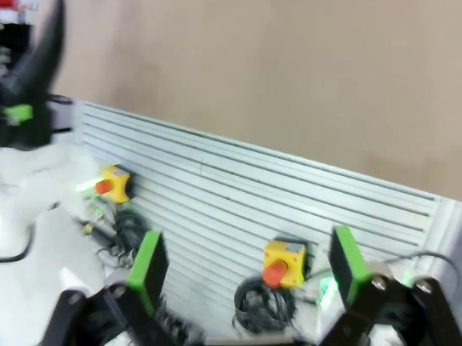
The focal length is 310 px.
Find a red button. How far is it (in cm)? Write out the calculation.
Position in the image: (274, 273)
Opposite edges: (264, 268), (283, 277)
Apparent size = sqrt((283 - 264)^2 + (277 - 268)^2) = 21 px
Physical size: about 3.7 cm
Depth = focal length * physical size / apparent size = 310 * 3.7 / 21 = 54.6 cm
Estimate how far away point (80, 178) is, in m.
0.788
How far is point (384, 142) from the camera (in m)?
0.358
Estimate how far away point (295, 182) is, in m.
0.574
